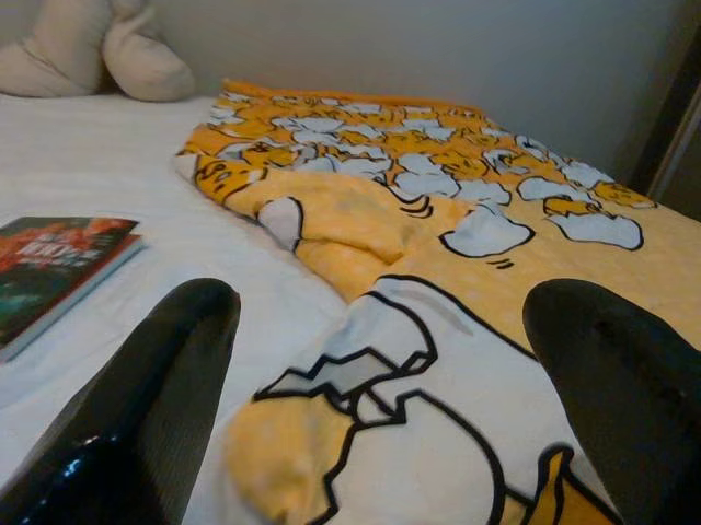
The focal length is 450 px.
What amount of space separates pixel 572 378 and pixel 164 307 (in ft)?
0.258

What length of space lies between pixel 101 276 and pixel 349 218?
243 mm

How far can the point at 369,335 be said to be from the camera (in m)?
0.316

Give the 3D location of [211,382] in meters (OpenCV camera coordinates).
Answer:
(-0.027, 0.023, 0.086)

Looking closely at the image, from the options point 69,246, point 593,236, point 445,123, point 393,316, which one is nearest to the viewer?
point 393,316

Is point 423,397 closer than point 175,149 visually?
Yes

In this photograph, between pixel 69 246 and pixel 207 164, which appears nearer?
pixel 69 246

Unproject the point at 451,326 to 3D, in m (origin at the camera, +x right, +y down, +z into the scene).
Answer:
(0.071, 0.046, 0.314)

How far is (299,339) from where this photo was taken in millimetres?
352

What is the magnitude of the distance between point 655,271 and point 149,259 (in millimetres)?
543

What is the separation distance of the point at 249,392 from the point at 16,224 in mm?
364

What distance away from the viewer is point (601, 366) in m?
0.076

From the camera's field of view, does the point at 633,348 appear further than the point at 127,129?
No

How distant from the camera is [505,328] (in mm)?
310

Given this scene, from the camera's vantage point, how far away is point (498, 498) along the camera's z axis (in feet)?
0.728

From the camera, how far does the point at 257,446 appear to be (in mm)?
258

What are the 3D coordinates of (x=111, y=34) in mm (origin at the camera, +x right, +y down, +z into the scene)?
(-590, -561, 1099)

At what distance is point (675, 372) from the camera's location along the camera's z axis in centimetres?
6.4

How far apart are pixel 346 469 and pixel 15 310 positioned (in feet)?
0.961

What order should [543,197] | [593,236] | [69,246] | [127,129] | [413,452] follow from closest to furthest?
[413,452]
[69,246]
[593,236]
[543,197]
[127,129]

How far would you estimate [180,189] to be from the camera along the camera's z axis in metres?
0.624

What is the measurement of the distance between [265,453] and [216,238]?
0.298 m

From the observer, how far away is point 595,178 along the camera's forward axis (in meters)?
0.808
